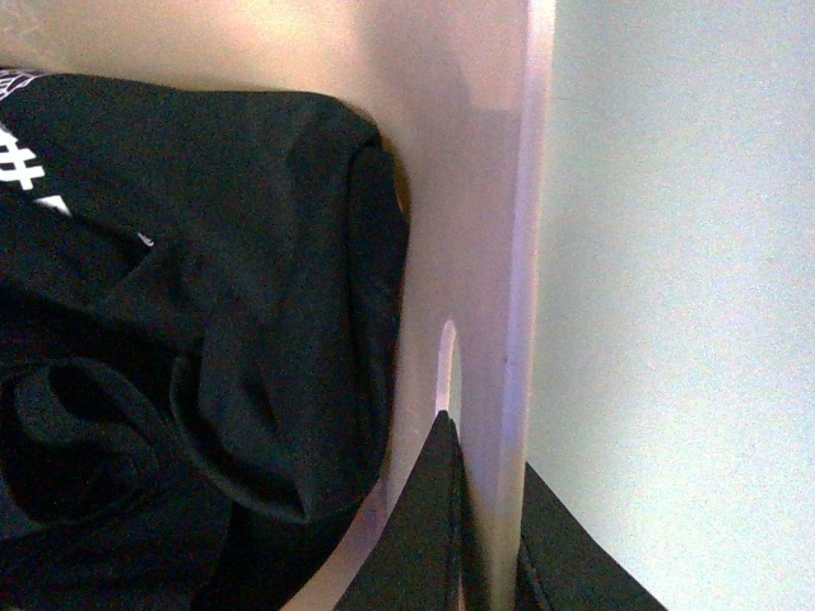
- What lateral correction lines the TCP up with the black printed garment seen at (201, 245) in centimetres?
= 9.9 to the left
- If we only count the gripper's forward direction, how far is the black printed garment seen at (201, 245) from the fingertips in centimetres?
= 13.1
